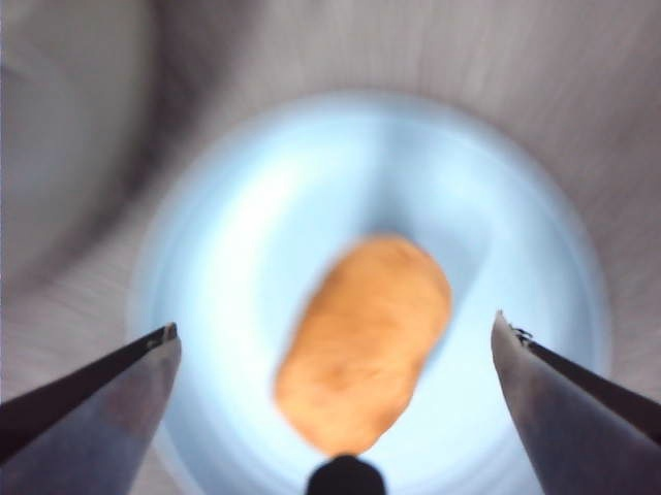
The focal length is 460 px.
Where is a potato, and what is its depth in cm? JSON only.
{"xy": [377, 315], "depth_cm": 16.6}
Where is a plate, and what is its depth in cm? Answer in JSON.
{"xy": [324, 172], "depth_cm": 21.5}
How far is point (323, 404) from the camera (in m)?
0.170
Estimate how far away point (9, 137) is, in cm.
15.6
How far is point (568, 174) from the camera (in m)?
0.213
